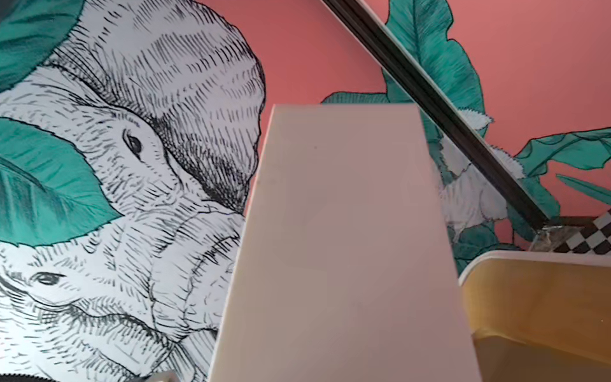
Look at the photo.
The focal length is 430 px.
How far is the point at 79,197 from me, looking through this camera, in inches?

25.9 in

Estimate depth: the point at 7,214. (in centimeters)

62.9 cm

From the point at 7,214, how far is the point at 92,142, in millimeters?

145 mm

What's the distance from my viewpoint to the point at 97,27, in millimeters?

678 mm

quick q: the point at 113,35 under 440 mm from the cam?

no

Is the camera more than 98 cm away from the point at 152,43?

no

